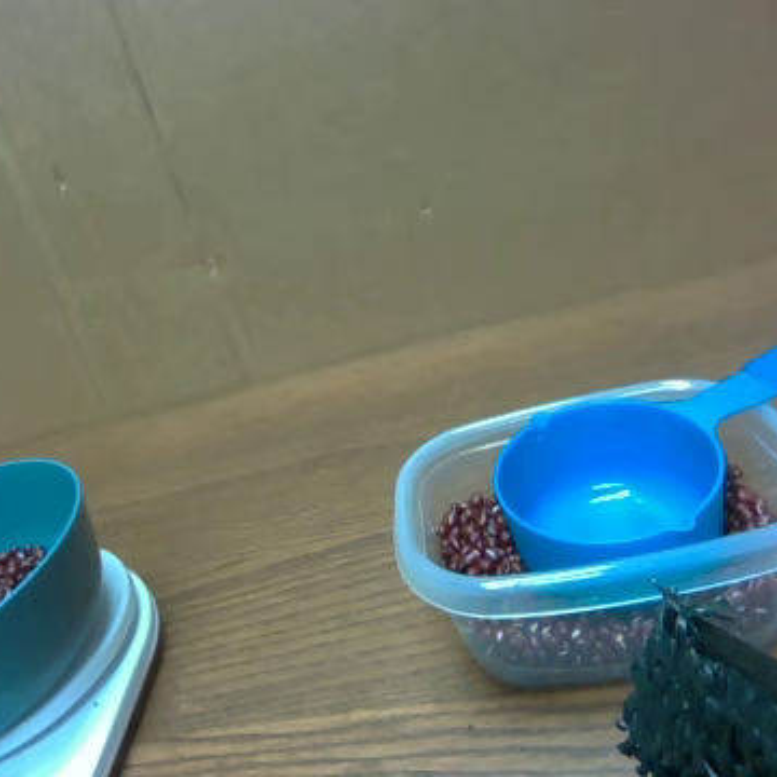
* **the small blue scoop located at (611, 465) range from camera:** 0.319 m.
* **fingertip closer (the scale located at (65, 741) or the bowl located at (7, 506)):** The scale.
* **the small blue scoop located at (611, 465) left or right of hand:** Right.
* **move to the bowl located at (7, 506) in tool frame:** 0.174 m left, 0.159 m down and 0.263 m forward.
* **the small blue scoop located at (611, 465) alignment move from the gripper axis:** 0.138 m right and 0.094 m down.
